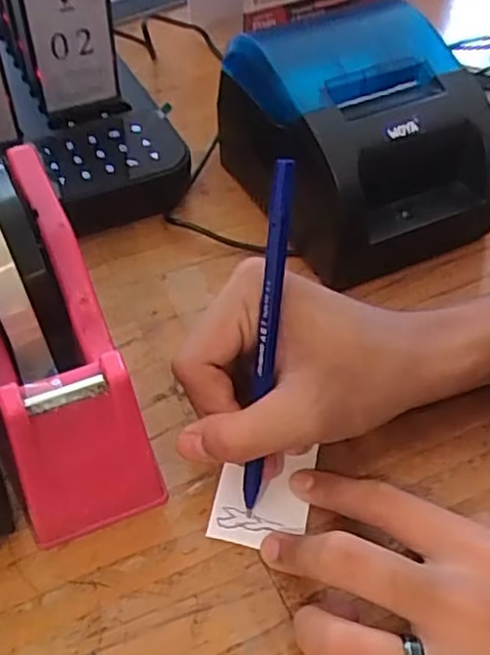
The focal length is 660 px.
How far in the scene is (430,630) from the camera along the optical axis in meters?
0.209

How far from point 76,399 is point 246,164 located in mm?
240

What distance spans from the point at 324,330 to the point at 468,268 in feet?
0.518

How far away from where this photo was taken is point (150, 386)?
0.320 metres

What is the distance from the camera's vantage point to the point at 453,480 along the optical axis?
292 millimetres

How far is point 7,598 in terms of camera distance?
0.807ft

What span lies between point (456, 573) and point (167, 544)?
113 mm

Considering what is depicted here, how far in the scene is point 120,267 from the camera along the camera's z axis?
1.233 feet

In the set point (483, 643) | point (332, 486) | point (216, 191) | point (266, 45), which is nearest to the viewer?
point (483, 643)

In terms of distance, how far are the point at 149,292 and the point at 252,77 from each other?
12.7 centimetres

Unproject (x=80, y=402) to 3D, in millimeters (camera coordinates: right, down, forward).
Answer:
(-56, 26, 221)

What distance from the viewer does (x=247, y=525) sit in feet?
0.897

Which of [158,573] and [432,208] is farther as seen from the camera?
[432,208]

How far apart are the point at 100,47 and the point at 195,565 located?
31.1 cm

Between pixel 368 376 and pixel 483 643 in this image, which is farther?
pixel 368 376

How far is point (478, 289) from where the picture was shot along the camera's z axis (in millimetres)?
371

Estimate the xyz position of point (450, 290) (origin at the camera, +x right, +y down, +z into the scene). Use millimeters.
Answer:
(111, -19, 370)

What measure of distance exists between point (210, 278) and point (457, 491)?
16.9 cm

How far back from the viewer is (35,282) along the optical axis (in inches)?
9.96

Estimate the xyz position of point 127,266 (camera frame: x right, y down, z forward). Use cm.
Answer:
(-6.7, -3.4, 37.7)

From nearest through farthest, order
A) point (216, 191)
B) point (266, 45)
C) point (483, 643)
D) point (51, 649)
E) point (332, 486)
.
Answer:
point (483, 643) < point (51, 649) < point (332, 486) < point (266, 45) < point (216, 191)

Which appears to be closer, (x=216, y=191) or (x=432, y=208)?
(x=432, y=208)

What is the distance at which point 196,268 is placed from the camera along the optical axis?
0.376m
